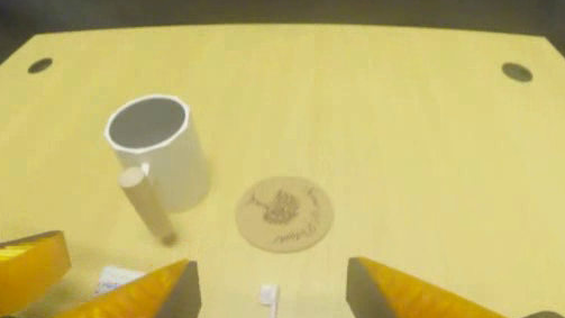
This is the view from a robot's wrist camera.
Prompt: Suppose two copies of the cup slid sideways at the same speed in opposite directions. Which way, left or right, is the one that exits the photo last going?
Response: Right.

Prompt: Should someone behind the camera, looking the same way, grab the cup with their right or left hand if they want to reach across their body?
Response: Right.

